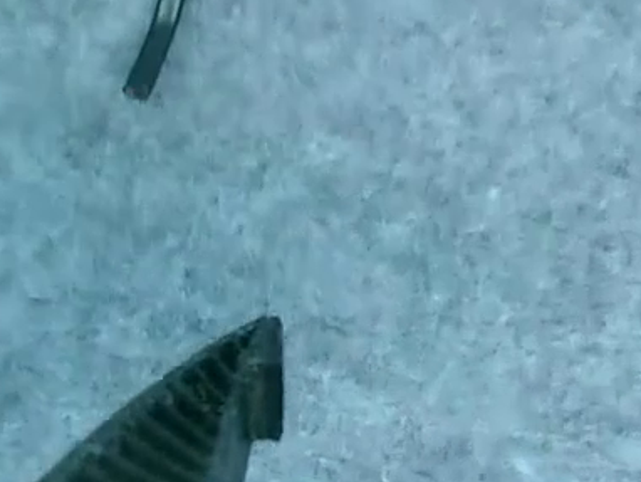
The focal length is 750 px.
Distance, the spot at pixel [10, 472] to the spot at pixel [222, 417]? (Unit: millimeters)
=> 72
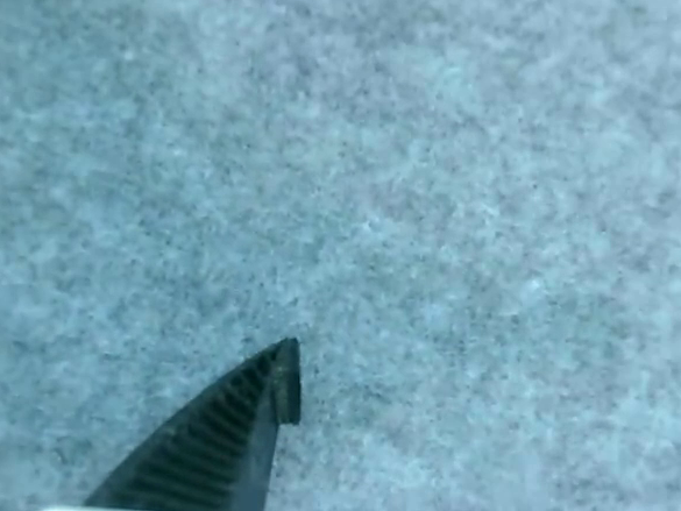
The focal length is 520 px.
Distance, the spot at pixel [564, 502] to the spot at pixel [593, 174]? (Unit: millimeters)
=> 79
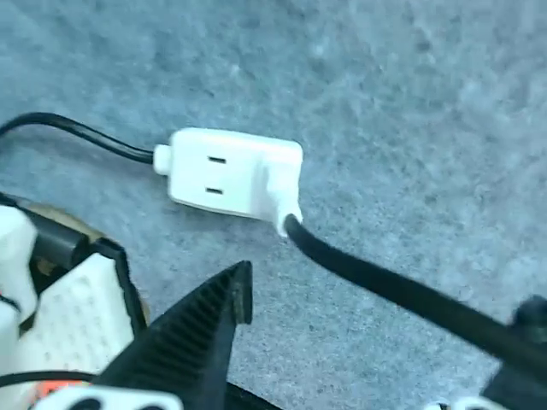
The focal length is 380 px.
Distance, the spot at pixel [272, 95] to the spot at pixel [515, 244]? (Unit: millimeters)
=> 121
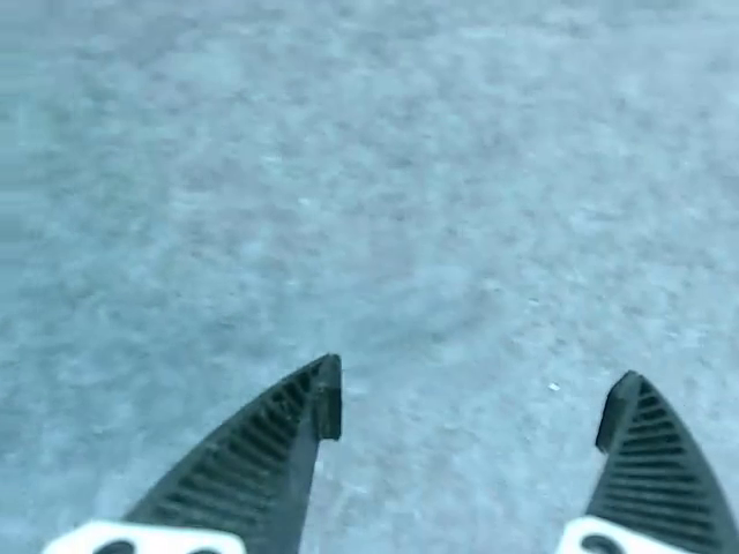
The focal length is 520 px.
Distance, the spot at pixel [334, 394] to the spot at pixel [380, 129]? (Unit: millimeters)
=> 86
